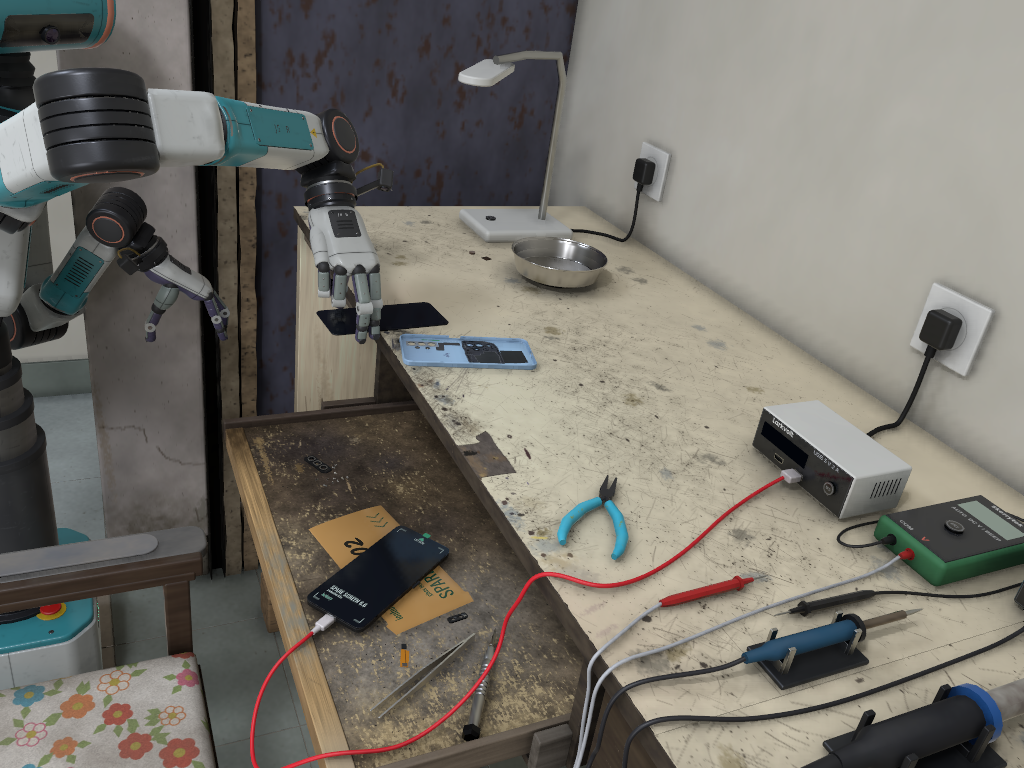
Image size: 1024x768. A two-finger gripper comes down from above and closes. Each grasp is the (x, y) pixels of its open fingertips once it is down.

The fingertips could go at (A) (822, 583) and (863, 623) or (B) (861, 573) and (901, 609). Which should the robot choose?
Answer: A

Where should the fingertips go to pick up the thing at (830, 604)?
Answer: [[827, 591], [851, 616]]

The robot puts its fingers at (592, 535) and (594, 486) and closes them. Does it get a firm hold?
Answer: No

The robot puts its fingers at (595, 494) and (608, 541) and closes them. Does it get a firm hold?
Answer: No

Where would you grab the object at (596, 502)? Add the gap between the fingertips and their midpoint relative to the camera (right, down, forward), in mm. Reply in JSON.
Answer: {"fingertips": [[564, 505], [634, 524]], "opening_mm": 67, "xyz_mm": [82, 122, 813]}

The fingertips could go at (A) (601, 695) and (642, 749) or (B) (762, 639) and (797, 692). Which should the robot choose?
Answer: B

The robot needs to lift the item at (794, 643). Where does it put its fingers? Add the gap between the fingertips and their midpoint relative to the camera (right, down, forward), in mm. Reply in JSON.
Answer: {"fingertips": [[748, 638], [826, 685]], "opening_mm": 65, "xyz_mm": [211, 213, 668]}

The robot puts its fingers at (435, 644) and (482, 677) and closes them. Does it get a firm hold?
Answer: No

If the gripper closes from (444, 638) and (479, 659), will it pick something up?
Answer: No

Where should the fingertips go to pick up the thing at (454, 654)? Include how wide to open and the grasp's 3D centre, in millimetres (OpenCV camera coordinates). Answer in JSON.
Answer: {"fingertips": [[414, 665], [440, 684]], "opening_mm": 34, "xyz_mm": [-81, 278, 830]}

